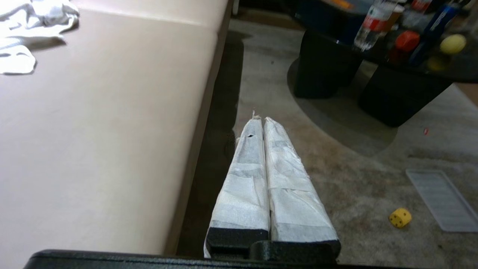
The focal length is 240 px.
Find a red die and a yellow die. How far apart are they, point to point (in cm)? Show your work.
Red die: pixel (407, 40), depth ≈ 81.6 cm
Yellow die: pixel (399, 217), depth ≈ 83.1 cm
Offset across the image ≈ 61.2 cm
Depth offset = 83.1 - 81.6 = 1.5 cm
Straight-line distance = √(offset across the image² + depth offset²) = √(61.2² + 1.5²) = 61.2 cm
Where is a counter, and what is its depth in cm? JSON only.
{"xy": [459, 70], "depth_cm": 79.5}
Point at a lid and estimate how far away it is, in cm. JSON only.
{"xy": [438, 198], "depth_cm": 97.1}
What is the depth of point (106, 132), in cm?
39.6
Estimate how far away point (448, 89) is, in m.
1.662
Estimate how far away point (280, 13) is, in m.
2.139
